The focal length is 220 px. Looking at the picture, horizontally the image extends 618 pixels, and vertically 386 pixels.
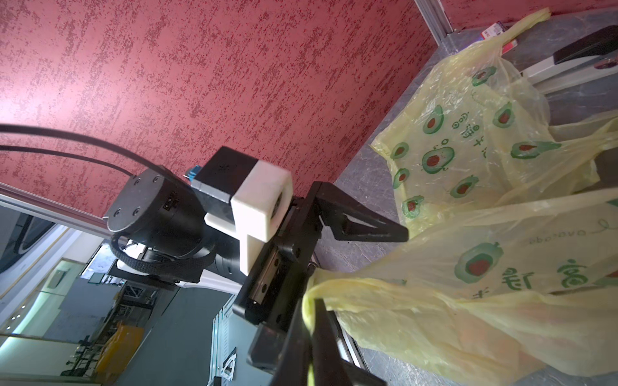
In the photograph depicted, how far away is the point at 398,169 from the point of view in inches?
21.23

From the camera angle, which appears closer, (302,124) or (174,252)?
(174,252)

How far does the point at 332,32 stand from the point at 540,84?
455mm

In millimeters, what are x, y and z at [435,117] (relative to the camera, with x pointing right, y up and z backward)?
(312, 161, -521)

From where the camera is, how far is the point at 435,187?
1.460 feet

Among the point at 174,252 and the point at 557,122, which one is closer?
the point at 174,252

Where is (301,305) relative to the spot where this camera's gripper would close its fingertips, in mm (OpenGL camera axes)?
(-2, 7, 8)

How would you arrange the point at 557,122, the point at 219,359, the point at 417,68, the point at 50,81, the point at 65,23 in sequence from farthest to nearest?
1. the point at 219,359
2. the point at 417,68
3. the point at 50,81
4. the point at 65,23
5. the point at 557,122

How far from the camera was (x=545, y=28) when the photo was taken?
42.9 centimetres

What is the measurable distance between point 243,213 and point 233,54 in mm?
557

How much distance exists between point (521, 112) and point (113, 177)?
91.4 cm

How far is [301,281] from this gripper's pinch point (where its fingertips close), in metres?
0.097

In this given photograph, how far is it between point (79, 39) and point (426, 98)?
0.776m

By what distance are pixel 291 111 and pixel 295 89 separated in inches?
2.28

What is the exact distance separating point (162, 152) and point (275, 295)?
0.583 metres

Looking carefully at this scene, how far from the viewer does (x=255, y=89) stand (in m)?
0.590

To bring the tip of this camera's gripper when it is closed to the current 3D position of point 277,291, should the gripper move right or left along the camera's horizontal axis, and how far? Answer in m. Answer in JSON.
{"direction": "left", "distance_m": 0.023}

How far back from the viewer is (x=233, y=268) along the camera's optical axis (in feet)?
0.676

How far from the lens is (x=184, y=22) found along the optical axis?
48.9 cm

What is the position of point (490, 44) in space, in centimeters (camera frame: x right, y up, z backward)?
(37.2, 27.0, -43.3)

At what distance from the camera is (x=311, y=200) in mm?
193

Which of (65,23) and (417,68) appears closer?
(65,23)

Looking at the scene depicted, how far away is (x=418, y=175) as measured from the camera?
19.41 inches

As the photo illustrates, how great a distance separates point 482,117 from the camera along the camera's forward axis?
42.6 centimetres

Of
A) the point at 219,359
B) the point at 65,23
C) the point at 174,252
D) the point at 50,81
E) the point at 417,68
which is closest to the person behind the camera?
the point at 174,252

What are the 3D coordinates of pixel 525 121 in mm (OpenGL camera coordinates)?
(363, 103, -356)

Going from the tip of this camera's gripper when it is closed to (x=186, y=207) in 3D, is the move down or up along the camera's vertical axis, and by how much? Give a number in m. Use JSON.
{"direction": "up", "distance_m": 0.036}
